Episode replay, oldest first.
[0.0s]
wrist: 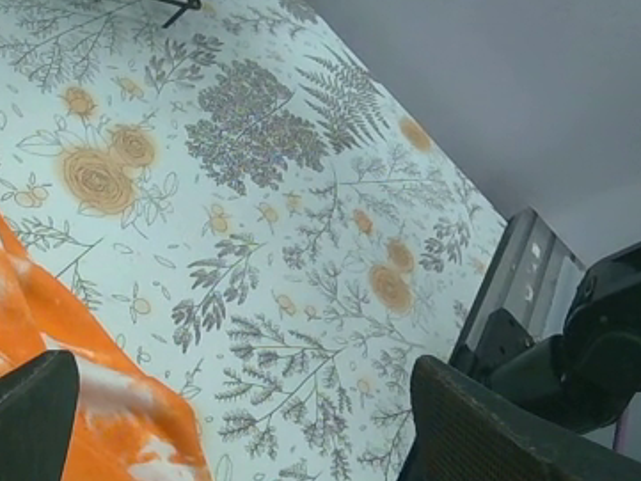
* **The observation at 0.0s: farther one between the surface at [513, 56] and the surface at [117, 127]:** The surface at [513, 56]
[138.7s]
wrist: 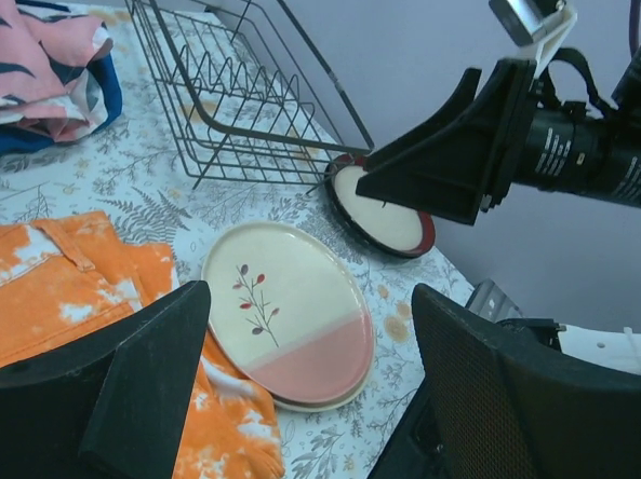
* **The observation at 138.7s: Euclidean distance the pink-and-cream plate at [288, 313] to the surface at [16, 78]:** 32.4cm
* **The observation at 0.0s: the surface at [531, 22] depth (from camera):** 64.8cm
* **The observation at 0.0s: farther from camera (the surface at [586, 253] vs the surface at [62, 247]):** The surface at [586, 253]
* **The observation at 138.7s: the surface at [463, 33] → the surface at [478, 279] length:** 40.8cm
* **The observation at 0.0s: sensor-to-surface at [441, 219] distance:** 60.3cm
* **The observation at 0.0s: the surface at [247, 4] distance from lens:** 59.0cm
